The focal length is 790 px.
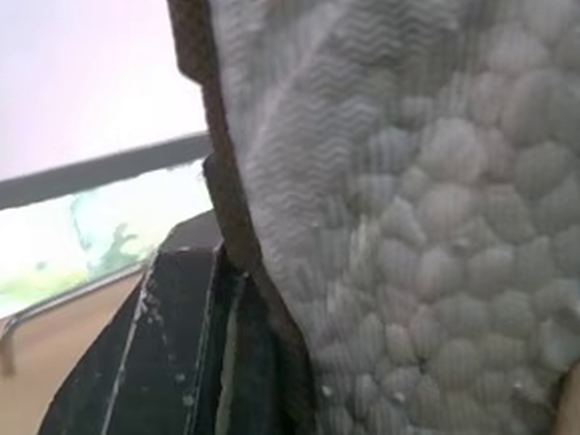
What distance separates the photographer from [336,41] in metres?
0.057

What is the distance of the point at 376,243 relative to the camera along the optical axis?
0.062m

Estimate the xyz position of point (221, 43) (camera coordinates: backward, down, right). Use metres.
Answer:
(-0.060, -0.013, -0.005)

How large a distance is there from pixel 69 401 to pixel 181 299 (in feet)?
0.040

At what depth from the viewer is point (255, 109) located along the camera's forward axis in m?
0.061

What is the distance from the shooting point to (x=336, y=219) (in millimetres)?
62

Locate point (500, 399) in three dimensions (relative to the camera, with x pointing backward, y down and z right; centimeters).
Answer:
(-6.5, 1.5, 1.7)

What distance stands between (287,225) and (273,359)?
1.2 cm

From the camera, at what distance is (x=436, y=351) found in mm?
64

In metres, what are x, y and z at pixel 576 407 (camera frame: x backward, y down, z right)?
(-0.064, 0.015, 0.023)

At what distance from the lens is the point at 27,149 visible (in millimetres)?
783

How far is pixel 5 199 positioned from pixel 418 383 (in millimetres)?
774

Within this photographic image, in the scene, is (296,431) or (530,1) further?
(296,431)

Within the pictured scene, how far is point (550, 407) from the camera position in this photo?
0.066 meters

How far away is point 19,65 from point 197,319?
73.3 cm

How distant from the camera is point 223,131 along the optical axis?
0.064m

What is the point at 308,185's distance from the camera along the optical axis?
62 mm

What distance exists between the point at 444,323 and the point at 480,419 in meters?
0.010

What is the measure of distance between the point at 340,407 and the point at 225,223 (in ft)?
0.063
